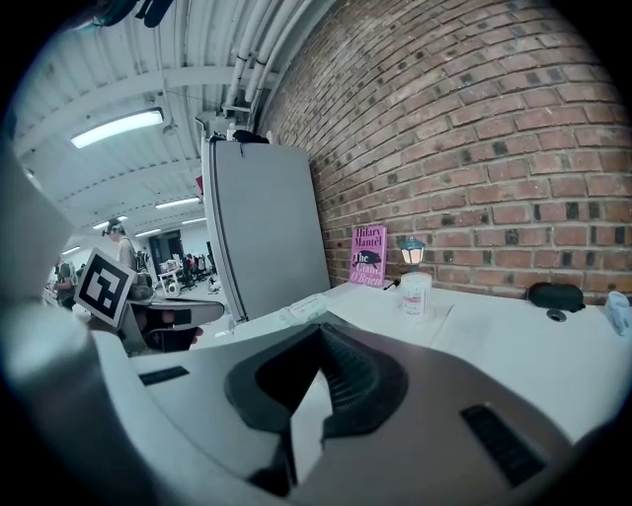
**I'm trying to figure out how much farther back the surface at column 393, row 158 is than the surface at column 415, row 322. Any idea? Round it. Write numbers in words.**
twenty-five centimetres

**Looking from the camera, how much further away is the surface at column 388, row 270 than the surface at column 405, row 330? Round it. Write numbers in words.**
thirty-nine centimetres

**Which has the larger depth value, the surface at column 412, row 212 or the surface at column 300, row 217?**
the surface at column 300, row 217

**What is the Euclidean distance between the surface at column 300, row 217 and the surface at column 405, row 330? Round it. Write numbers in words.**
sixty-seven centimetres

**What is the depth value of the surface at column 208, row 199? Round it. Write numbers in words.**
fifty-two centimetres

